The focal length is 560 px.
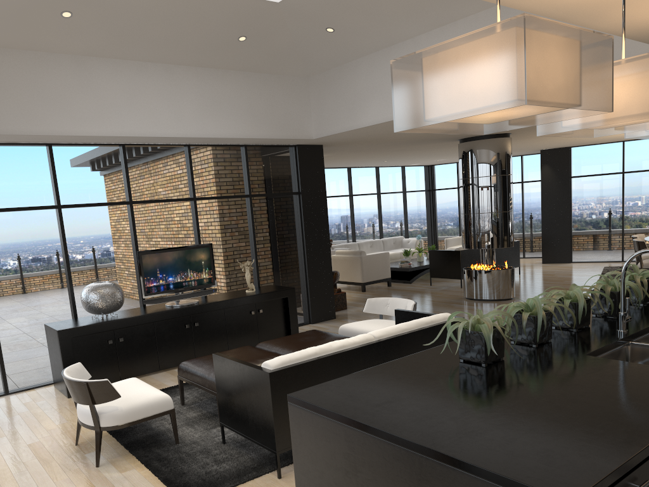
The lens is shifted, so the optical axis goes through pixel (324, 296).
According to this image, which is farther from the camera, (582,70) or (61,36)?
(61,36)

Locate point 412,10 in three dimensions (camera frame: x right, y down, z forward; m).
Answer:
(0.88, -2.88, 5.63)

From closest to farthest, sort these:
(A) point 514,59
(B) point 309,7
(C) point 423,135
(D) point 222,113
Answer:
(A) point 514,59 < (B) point 309,7 < (D) point 222,113 < (C) point 423,135

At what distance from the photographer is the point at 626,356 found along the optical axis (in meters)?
2.70

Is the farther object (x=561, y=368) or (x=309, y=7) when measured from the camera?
(x=309, y=7)

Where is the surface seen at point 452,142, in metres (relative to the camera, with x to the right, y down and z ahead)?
(2.26, -2.72, 9.84)

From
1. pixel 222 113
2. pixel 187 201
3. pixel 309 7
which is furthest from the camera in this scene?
pixel 187 201

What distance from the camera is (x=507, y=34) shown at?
5.44 ft

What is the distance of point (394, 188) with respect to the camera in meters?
15.3

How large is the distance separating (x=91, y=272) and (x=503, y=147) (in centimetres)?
649

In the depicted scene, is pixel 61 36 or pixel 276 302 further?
pixel 276 302

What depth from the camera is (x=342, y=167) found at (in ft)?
46.1

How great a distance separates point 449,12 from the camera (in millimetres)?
5566

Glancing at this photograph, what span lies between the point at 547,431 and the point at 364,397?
0.68 m

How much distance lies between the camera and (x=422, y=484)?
1.70m

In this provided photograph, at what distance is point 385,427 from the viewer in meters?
1.83

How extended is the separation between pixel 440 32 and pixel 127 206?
13.7ft

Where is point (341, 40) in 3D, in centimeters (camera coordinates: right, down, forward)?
(19, -297, 649)

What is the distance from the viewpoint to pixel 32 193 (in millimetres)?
6279

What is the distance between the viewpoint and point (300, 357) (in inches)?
153

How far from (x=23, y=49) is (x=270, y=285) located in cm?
404

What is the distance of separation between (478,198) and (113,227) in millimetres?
5747

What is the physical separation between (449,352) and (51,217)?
5429 millimetres
